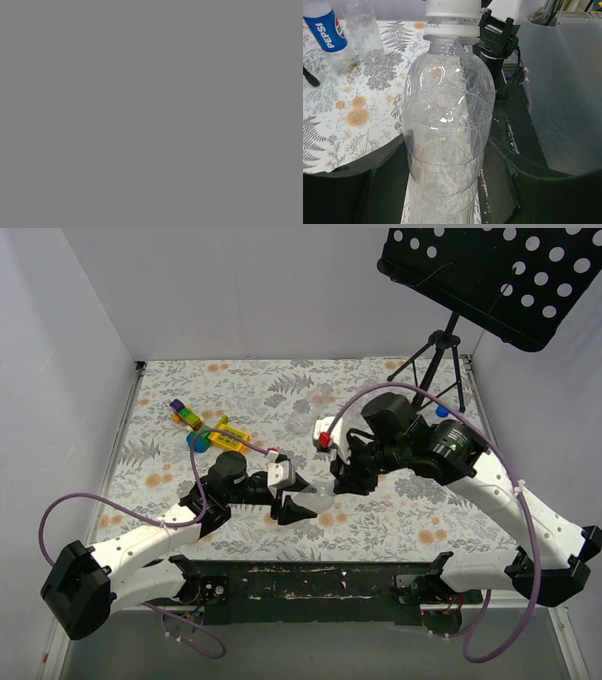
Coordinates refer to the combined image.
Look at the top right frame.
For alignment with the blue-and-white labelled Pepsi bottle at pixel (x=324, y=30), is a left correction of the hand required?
Yes.
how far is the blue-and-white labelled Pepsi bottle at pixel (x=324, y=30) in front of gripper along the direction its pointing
Around 26.8 centimeters.
